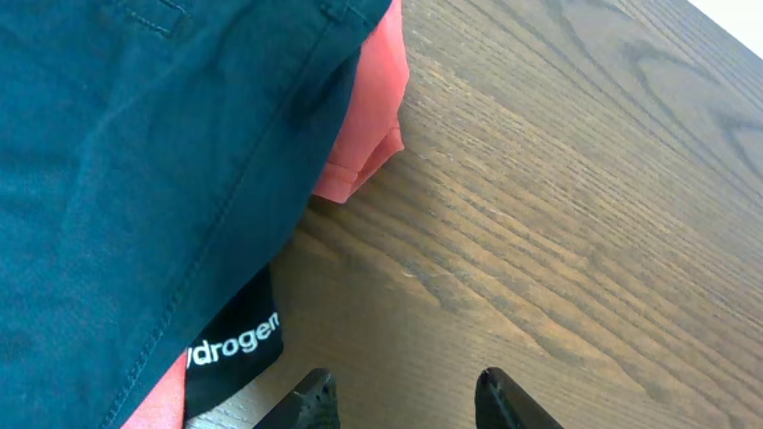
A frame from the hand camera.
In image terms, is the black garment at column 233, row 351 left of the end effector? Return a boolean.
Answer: true
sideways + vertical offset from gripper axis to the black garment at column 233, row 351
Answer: left: 7.0 cm; down: 4.5 cm
